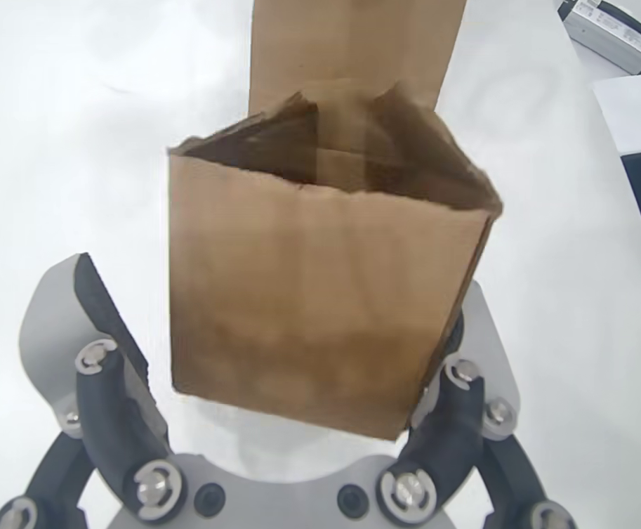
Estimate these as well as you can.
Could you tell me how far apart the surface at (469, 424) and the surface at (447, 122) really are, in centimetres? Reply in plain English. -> The direct distance between the surface at (469, 424) and the surface at (447, 122) works out to 18.9 cm.
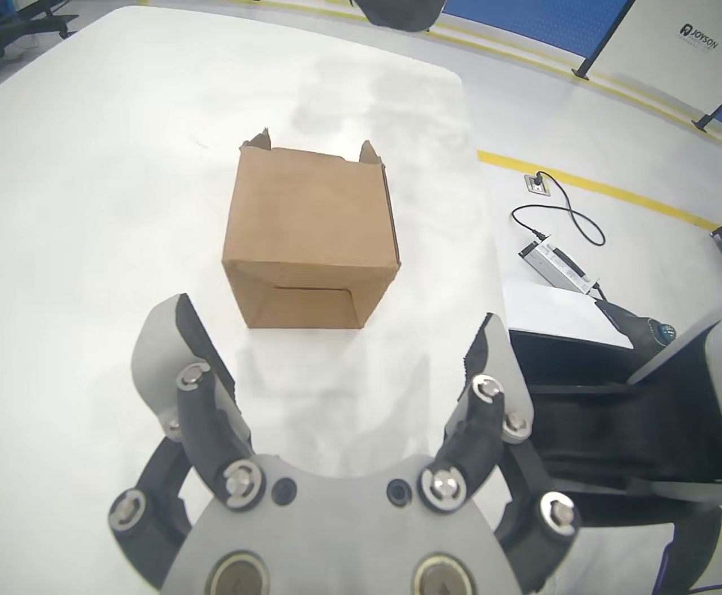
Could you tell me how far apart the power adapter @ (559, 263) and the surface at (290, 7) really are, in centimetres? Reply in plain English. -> The direct distance between the power adapter @ (559, 263) and the surface at (290, 7) works out to 271.9 cm.
